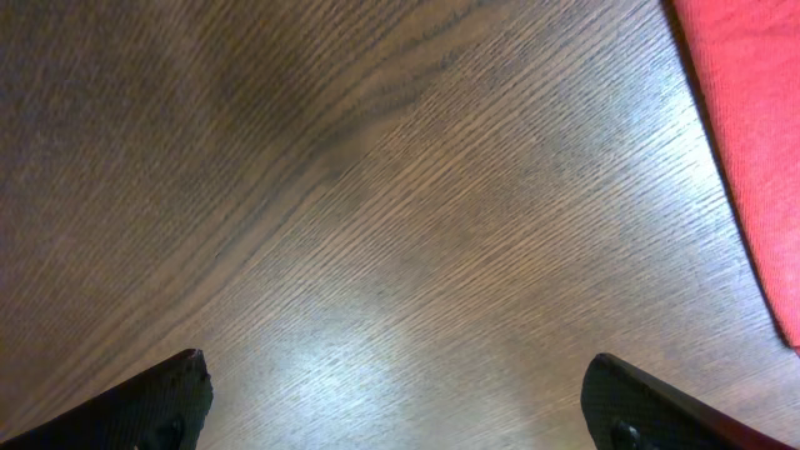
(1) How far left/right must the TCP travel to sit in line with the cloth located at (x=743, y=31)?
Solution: Maybe 0.107 meters to the right.
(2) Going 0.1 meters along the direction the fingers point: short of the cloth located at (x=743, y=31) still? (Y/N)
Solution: N
